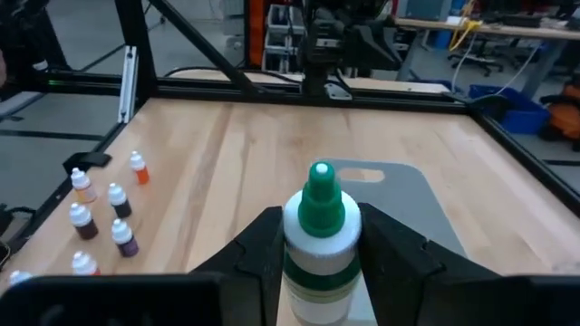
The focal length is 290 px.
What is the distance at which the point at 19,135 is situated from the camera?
75.06 inches

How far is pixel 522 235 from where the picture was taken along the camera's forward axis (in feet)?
1.27

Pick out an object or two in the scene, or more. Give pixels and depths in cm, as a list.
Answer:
- grey tray [408, 204]: 36.3 cm
- green-capped bottle [319, 244]: 9.1 cm

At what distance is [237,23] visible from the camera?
2432 mm

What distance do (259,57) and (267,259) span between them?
2557 mm

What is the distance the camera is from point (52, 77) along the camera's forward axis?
2.043 feet

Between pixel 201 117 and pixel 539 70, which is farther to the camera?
pixel 539 70

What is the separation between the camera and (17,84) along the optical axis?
608mm

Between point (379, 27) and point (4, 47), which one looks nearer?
point (379, 27)

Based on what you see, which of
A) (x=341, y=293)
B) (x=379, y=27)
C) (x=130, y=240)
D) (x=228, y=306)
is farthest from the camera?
(x=379, y=27)

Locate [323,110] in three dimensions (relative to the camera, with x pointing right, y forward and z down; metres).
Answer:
(0.071, 0.641, -0.120)

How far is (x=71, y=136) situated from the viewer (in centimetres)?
194.6

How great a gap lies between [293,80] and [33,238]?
1.929 ft

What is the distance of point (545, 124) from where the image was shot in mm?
2278

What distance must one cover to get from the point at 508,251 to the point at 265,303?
16.29 inches

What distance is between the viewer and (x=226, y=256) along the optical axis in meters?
0.07

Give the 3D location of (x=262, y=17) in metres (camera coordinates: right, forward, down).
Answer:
(-0.224, 2.232, -1.129)

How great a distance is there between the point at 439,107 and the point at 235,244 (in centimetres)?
70.4
